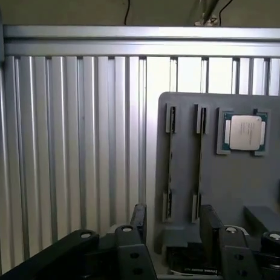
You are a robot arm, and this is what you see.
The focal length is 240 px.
Relative to the camera, the spot at (250, 219) sits at a depth of 0.287 m.
The camera is separated from the spot at (81, 51) by 0.307 m.
Of the spot at (242, 261) and the processor chip located at (246, 130), the more distant from the viewpoint is the processor chip located at (246, 130).
From the viewpoint of this photo, the spot at (152, 94) is 0.305 m away.
